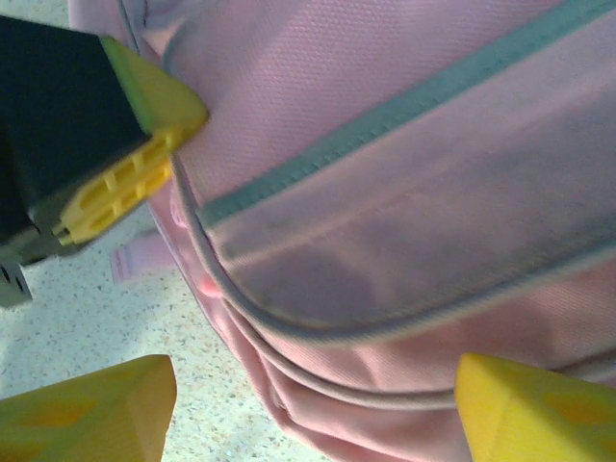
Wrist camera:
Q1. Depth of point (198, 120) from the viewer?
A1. Around 13.1 cm.

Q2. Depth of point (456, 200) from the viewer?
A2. Around 11.1 cm.

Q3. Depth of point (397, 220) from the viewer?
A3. Around 11.6 cm.

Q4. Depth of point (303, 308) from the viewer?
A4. Around 12.4 cm.

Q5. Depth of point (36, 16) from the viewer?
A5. Around 35.0 cm.

